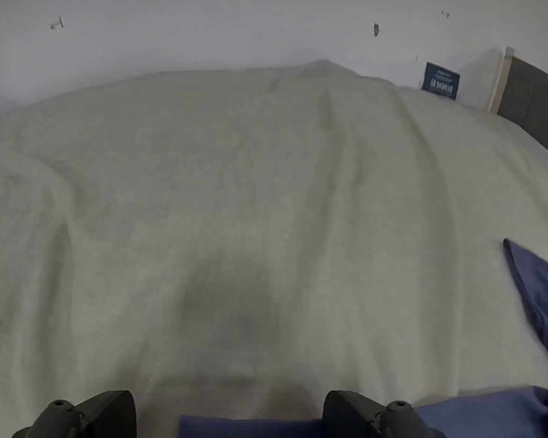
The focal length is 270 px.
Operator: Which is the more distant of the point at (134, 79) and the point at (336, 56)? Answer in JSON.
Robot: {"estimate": "point at (336, 56)"}
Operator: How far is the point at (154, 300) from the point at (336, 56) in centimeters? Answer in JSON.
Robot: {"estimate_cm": 90.5}
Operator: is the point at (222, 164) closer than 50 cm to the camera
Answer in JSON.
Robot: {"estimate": true}
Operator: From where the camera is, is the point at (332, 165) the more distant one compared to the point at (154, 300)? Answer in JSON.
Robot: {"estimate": true}
